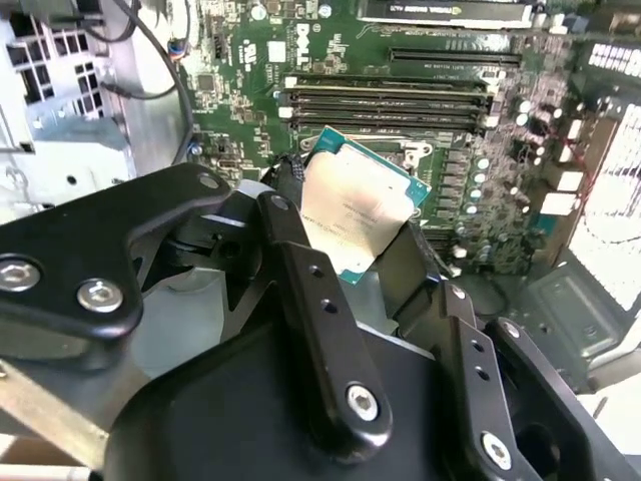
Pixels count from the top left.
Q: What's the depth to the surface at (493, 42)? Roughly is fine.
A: 27 cm.
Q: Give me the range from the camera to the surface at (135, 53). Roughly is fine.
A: The surface at (135, 53) sits about 29 cm away.
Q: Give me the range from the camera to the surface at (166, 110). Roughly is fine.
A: That's 32 cm.
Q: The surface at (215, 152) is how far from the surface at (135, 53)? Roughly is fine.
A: 9 cm
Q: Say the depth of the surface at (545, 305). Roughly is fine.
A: Approximately 30 cm.
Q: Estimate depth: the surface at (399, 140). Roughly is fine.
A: About 31 cm.
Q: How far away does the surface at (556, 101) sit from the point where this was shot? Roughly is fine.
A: Approximately 29 cm.
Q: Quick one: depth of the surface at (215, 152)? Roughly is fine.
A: Close to 32 cm.
